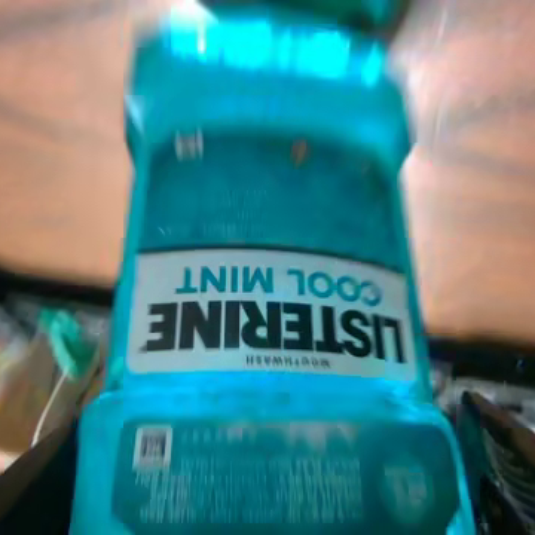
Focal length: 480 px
blue Listerine mouthwash bottle visible? Answer: Yes.
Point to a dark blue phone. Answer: This image doesn't seem to have a dark blue phone in it.
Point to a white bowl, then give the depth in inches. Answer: This photo doesn't show any white bowl.
